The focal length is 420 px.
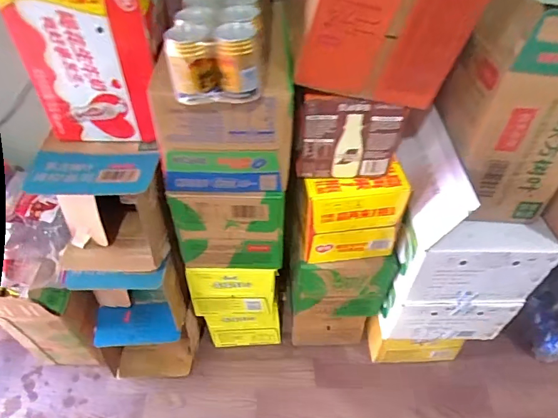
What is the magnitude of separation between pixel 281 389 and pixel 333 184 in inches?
28.10

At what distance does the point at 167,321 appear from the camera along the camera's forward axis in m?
1.119

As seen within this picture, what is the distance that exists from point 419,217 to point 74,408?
42.60 inches

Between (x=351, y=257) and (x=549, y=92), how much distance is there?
49.3 centimetres

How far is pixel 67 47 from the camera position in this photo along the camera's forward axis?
0.673 metres

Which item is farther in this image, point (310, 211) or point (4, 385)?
point (4, 385)

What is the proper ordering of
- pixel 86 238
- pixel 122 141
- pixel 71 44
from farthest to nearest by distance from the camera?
pixel 86 238 → pixel 122 141 → pixel 71 44

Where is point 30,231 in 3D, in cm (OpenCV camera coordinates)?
(-56.6, 5.2, 96.7)

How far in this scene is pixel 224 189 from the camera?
0.778m

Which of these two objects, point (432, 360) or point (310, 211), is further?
point (432, 360)

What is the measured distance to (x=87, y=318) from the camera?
43.99 inches

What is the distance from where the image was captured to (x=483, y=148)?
0.782m

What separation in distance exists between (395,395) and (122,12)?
45.59 inches

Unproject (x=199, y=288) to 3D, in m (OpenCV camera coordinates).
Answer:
(-0.192, 0.192, 1.028)

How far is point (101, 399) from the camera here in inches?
47.89

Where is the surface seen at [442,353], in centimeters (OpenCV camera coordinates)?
(48.4, 42.8, 125.5)

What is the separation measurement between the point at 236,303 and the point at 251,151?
19.63 inches

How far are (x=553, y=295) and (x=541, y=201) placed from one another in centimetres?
47.0

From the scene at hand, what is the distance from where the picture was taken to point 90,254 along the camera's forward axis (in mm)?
915

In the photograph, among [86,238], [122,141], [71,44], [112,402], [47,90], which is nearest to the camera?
[71,44]

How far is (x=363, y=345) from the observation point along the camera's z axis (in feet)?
4.250

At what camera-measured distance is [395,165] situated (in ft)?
2.875

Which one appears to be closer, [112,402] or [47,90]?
[47,90]
